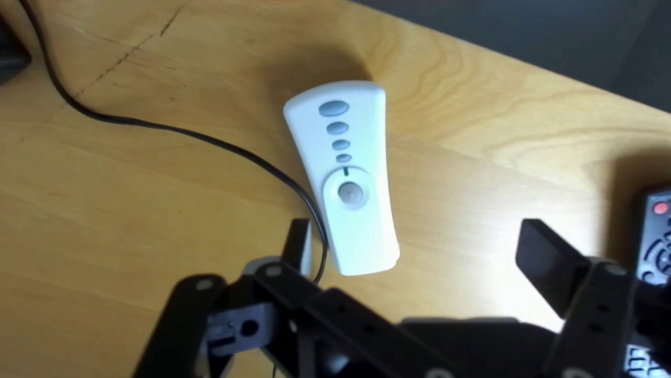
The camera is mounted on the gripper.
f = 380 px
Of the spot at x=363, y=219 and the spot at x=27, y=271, the spot at x=363, y=219 is higher.
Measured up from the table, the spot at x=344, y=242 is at 35 mm.
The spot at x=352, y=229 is 36 mm above the table.
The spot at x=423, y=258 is 0 mm above the table.
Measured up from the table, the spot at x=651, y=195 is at 24 mm.
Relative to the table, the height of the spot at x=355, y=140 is 34 mm.
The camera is 254 mm above the table.
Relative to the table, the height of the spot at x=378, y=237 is 34 mm.
